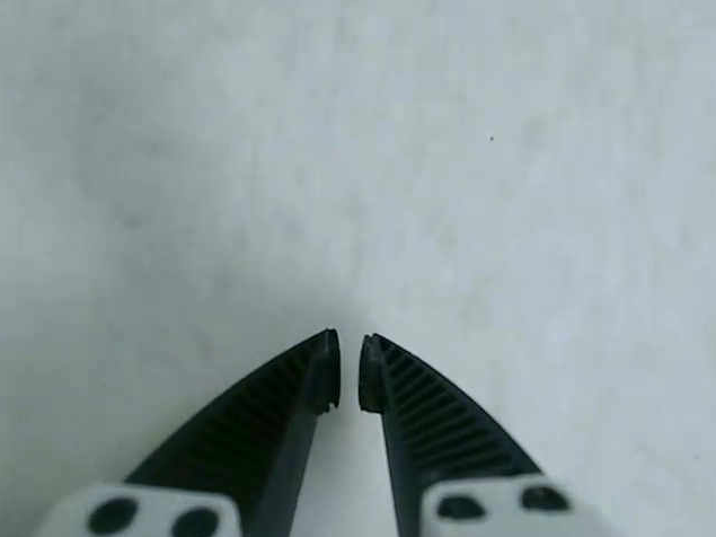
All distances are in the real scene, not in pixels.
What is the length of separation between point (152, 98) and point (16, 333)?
73 millimetres

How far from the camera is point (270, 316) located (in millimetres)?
138

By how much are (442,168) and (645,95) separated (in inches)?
2.41

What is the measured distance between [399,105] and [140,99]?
72mm

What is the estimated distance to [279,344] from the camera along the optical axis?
0.453ft

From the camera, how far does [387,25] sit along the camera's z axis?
14.5 cm

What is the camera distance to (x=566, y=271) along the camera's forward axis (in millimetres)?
139

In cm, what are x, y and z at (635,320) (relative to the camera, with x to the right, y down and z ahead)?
(7.6, 1.4, 13.9)

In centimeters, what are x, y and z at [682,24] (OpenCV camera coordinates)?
(9.1, -6.8, 14.0)

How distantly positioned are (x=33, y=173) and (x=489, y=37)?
13.2 cm

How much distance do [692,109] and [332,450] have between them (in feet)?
0.45

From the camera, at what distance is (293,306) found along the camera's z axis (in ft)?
0.45

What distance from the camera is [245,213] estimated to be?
14.1cm

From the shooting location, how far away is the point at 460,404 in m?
0.10

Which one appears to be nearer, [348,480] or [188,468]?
[188,468]

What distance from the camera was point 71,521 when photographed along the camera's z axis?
0.07 m

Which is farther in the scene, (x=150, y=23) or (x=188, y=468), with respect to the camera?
(x=150, y=23)

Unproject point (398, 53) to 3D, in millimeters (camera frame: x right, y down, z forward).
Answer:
(11, -61, 144)

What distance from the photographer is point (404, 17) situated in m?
0.14

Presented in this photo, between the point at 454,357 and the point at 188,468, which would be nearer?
the point at 188,468

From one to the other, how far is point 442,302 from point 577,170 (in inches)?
2.08
